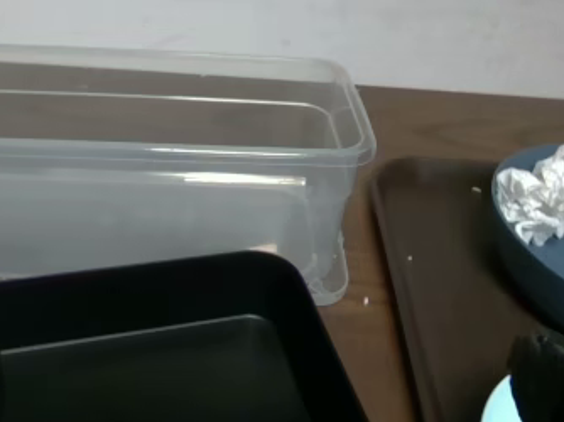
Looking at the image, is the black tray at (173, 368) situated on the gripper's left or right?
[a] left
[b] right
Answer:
[a] left
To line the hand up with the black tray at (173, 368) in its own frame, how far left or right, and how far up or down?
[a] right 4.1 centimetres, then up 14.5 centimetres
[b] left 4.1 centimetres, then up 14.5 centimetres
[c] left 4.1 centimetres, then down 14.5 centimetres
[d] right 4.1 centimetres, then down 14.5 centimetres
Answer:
[c] left 4.1 centimetres, then down 14.5 centimetres
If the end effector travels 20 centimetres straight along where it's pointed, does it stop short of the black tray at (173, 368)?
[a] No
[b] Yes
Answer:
[a] No
